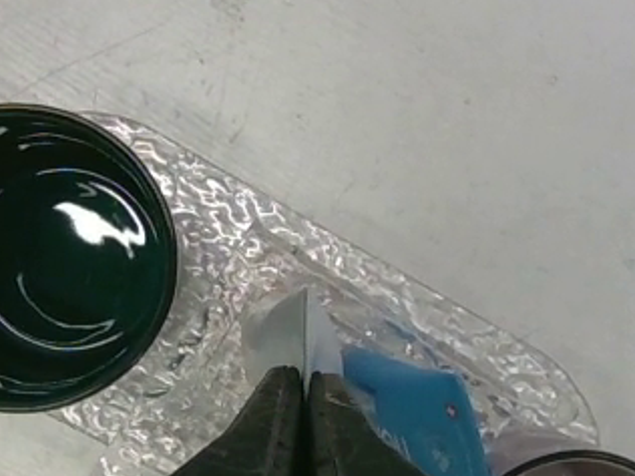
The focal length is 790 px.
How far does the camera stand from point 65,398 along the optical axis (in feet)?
0.730

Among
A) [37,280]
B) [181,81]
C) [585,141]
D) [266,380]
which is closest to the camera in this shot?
[266,380]

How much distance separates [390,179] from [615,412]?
0.140m

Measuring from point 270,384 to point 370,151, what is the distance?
0.209 metres

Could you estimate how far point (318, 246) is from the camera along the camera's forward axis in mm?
324

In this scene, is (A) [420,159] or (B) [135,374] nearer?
(B) [135,374]

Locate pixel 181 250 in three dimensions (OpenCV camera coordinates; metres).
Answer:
(-0.054, 0.005, 0.317)

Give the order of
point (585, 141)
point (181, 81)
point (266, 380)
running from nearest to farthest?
point (266, 380) → point (181, 81) → point (585, 141)

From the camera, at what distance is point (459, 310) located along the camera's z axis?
331 mm

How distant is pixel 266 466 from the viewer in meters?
0.094

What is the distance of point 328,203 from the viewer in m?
0.326

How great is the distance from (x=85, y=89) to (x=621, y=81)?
0.740ft

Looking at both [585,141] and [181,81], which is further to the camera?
[585,141]

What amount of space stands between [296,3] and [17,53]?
113 millimetres

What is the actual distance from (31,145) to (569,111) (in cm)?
21.9

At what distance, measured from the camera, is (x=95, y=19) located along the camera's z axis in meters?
0.318

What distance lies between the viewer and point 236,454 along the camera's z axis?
98 millimetres

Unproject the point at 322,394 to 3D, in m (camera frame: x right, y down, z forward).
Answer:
(0.001, 0.025, 0.127)

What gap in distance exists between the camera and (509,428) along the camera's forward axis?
326mm

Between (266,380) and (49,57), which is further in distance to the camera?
(49,57)

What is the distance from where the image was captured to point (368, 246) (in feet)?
1.074

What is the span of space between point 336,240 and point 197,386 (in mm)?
82

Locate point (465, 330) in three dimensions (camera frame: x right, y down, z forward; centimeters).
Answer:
(6.2, 3.9, 33.0)
